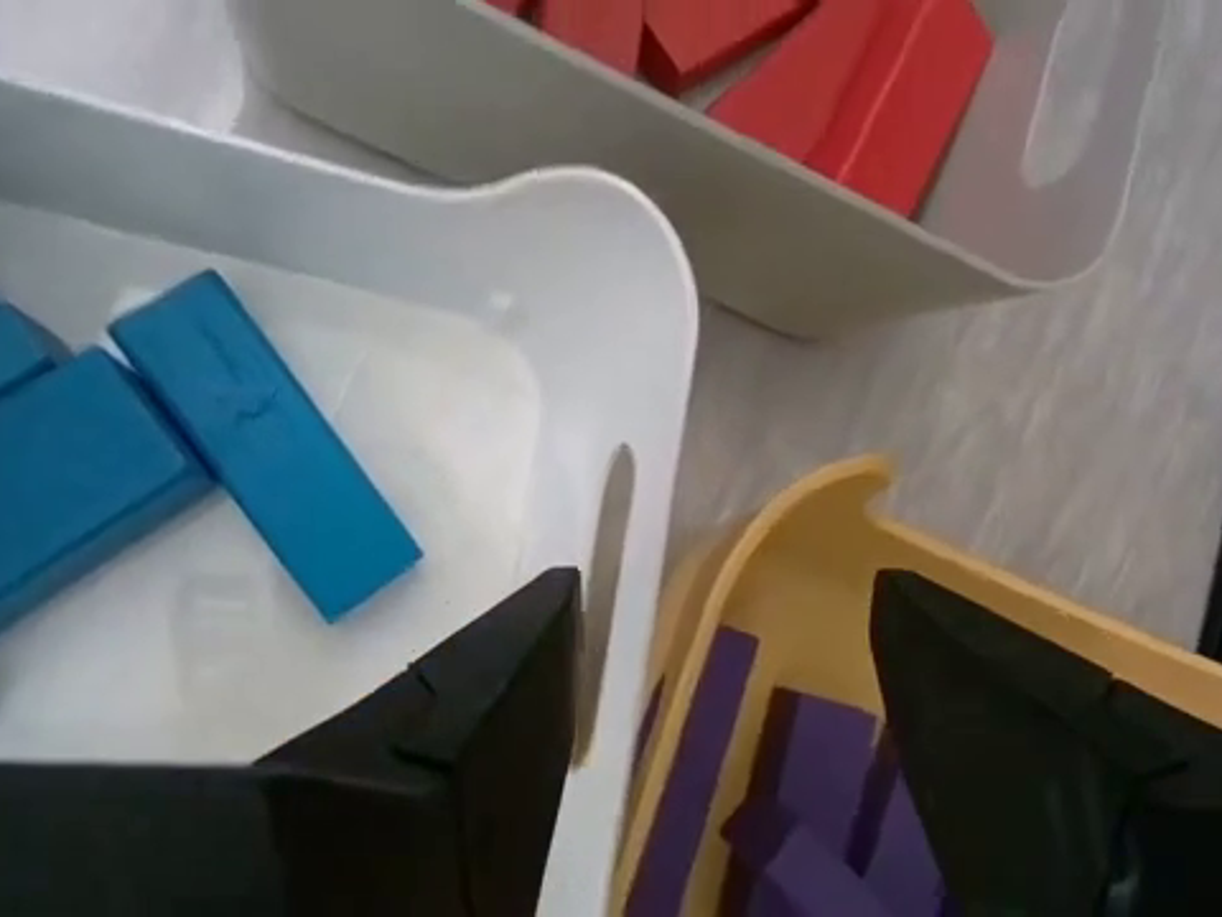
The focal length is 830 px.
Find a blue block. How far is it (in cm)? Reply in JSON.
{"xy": [197, 347], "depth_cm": 17.2}
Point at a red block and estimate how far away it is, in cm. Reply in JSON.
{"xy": [905, 100], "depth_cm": 21.3}
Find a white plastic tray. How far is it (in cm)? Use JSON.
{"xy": [479, 314], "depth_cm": 20.0}
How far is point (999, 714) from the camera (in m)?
0.073
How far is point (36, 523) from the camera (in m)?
0.151
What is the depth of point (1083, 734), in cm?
6.3
